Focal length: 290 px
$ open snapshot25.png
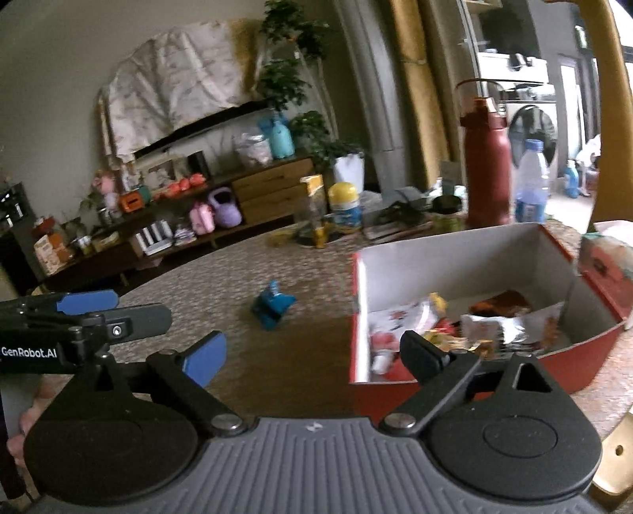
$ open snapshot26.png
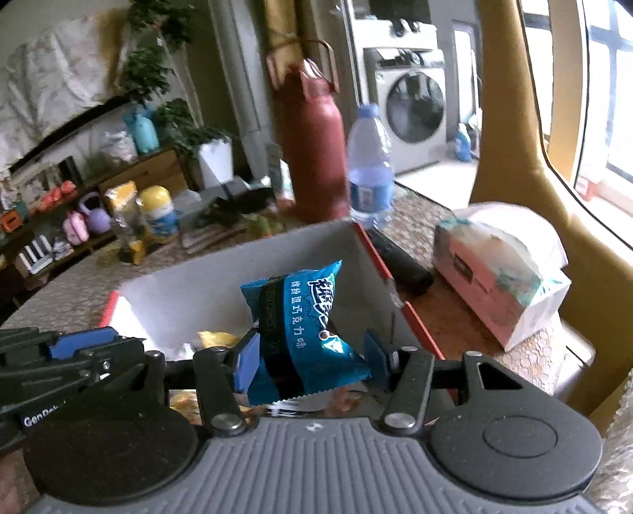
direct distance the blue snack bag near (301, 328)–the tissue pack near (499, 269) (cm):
22
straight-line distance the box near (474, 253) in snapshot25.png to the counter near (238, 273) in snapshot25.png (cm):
48
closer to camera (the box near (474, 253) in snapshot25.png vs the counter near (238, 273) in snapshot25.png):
box
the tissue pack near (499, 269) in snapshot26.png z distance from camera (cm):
25
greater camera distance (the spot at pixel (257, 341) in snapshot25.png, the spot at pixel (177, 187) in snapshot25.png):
spot at pixel (177, 187) in snapshot25.png
